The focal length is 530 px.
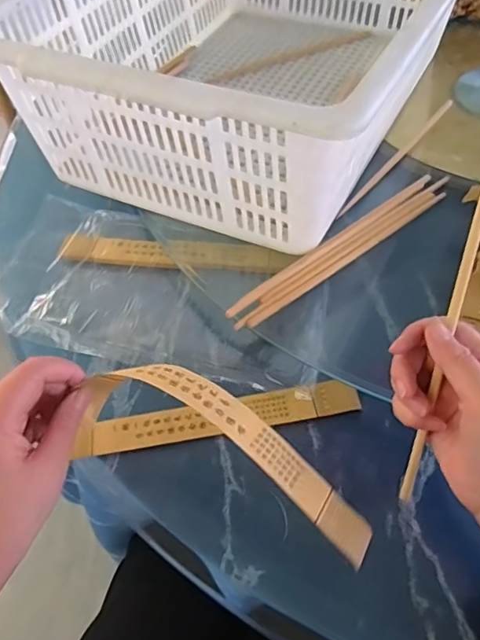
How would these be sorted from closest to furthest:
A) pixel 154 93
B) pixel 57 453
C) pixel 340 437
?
1. pixel 57 453
2. pixel 154 93
3. pixel 340 437

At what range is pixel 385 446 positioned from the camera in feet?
1.40

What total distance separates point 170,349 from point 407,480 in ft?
0.76

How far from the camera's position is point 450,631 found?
34.8 centimetres

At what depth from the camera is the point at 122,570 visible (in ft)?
2.15

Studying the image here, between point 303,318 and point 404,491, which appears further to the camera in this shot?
point 303,318

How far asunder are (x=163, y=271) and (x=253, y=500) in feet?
0.81

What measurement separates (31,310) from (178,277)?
5.74 inches

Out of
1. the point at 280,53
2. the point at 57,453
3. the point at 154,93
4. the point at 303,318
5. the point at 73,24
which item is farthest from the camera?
the point at 280,53

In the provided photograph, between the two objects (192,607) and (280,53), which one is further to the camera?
(280,53)

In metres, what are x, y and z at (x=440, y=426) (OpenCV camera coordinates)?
(0.135, 0.072, 0.360)

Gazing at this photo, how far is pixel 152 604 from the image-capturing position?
60.1 centimetres

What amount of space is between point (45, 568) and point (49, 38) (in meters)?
0.96

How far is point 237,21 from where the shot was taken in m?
0.77

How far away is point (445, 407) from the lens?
364 millimetres

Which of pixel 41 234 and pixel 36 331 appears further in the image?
pixel 41 234

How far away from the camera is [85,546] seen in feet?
3.51

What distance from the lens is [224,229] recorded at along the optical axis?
518mm

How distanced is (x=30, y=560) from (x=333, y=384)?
89.6 cm

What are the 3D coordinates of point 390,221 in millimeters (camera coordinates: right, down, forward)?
(143, -93, 511)

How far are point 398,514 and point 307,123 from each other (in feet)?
0.93

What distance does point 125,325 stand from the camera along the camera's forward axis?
50.4 cm

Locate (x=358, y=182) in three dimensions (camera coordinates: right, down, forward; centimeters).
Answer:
(12.1, -14.1, 55.1)
